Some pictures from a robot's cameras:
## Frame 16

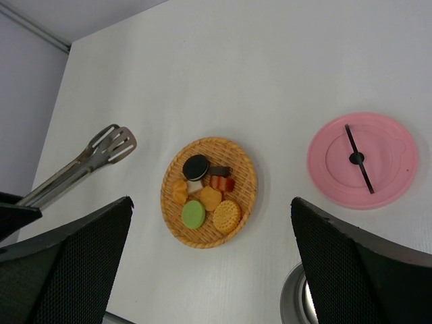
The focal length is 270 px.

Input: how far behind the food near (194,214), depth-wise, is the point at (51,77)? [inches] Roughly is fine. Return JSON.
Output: {"value_in": 17}
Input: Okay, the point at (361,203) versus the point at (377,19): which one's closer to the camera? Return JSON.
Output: {"value": "point at (361,203)"}
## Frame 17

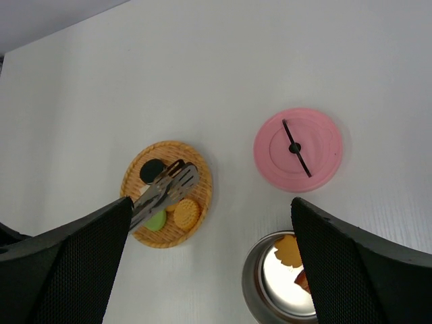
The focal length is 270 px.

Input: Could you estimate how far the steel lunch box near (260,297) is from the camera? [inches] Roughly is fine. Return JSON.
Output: {"value_in": 13}
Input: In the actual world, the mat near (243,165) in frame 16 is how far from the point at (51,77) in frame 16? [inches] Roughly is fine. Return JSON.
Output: {"value_in": 31}
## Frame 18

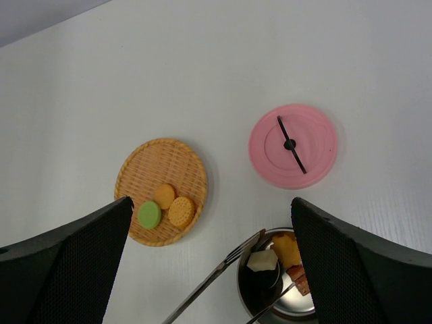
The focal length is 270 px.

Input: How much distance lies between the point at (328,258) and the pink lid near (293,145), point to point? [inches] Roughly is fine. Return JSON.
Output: {"value_in": 11}
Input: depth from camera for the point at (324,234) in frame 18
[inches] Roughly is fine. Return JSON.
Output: {"value_in": 4}
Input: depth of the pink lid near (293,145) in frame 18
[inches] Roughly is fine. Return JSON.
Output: {"value_in": 15}
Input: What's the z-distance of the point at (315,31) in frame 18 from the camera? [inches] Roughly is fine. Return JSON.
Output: {"value_in": 16}
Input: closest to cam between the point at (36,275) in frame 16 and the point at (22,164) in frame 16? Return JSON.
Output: {"value": "point at (36,275) in frame 16"}
